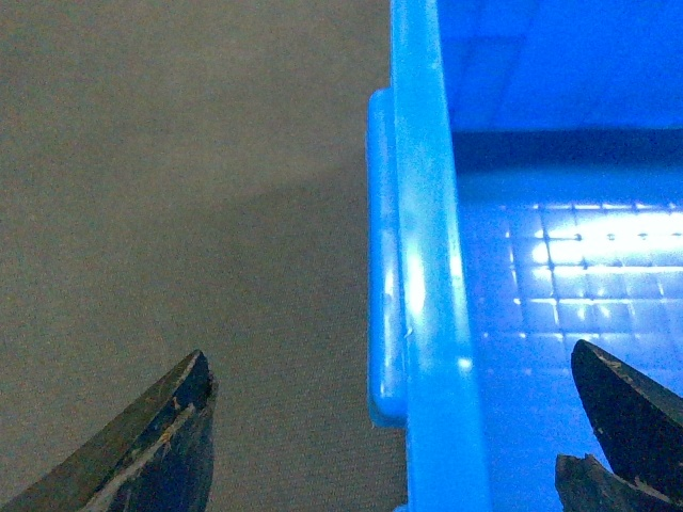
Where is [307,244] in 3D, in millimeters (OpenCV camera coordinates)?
(-32, -15, 291)

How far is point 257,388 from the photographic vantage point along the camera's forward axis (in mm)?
251

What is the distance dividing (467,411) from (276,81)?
347 millimetres

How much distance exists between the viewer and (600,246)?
0.283 meters

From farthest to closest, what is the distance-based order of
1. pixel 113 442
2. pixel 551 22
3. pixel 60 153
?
pixel 60 153 → pixel 551 22 → pixel 113 442

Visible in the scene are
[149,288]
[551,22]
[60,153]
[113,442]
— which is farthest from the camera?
[60,153]

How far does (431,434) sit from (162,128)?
345 millimetres

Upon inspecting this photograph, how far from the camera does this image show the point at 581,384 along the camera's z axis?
0.099 metres

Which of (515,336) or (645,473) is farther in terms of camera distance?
(515,336)

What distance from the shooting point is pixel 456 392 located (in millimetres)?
88

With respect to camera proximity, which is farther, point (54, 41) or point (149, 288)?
point (54, 41)

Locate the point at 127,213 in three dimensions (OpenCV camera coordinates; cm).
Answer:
(-16.4, -3.9, 30.9)

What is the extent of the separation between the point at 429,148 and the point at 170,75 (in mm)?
348

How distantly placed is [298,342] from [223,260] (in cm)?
7.9

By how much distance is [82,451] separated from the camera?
0.068m

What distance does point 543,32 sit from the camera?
238 mm

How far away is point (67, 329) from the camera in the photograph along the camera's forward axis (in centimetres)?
27.2

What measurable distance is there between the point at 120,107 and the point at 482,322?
1.108ft

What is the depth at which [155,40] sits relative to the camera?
0.395 meters

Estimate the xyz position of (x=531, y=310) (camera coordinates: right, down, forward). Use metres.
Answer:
(0.108, 0.027, 0.263)

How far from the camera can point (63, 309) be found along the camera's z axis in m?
0.278

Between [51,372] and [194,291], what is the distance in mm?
97

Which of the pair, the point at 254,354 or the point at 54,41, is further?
the point at 54,41
